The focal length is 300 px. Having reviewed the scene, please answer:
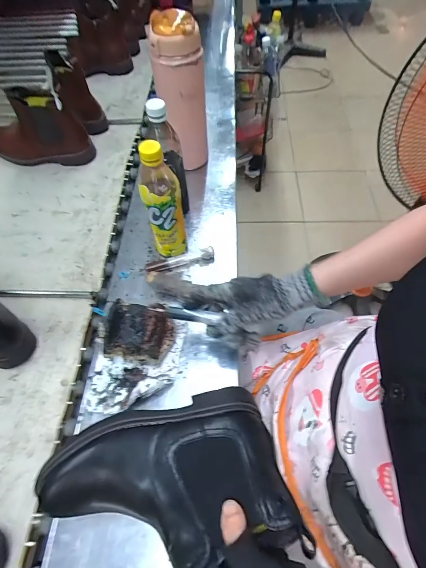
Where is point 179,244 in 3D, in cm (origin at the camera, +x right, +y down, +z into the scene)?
(-6.1, -7.1, 54.8)

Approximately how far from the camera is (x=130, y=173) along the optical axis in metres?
0.760

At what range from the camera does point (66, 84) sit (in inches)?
29.52

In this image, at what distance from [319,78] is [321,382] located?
248.1 cm

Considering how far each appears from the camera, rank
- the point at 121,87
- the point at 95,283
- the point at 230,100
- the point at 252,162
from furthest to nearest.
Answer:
1. the point at 252,162
2. the point at 121,87
3. the point at 230,100
4. the point at 95,283

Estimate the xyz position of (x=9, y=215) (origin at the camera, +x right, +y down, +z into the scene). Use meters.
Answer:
(-0.458, -0.153, 0.677)

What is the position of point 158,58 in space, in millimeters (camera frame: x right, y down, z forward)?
(-93, -387, 518)

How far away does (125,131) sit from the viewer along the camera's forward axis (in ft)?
2.794

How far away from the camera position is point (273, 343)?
47.4 cm

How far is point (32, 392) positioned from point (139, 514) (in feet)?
0.918

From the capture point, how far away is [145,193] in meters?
0.449

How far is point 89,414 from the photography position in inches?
16.99

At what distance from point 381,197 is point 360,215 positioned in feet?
0.427

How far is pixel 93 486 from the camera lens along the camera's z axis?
338mm

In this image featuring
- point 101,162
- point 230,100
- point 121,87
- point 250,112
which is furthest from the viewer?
point 250,112

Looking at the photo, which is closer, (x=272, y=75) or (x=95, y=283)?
(x=95, y=283)

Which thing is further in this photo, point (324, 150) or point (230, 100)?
point (324, 150)

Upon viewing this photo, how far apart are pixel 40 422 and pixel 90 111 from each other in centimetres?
77.2

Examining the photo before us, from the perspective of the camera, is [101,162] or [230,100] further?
[230,100]

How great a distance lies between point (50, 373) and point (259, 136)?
139.1 cm

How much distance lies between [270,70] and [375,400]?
134.7cm

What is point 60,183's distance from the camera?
718 mm

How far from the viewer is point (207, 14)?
1.239 meters
